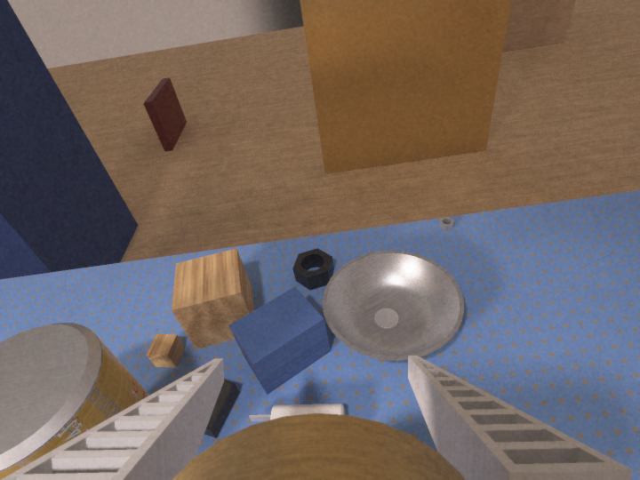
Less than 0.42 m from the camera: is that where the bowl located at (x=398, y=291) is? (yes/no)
Yes.
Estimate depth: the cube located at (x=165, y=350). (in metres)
Roughly 0.286 m.
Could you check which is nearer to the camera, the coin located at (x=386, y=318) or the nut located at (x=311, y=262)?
The coin is closer to the camera.
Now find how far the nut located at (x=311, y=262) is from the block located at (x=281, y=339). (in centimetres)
11.0 cm or so.
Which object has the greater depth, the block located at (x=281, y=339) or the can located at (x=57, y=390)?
The block sits farther back.
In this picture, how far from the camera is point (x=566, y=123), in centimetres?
Point (x=566, y=123) sits about 183.9 cm away.
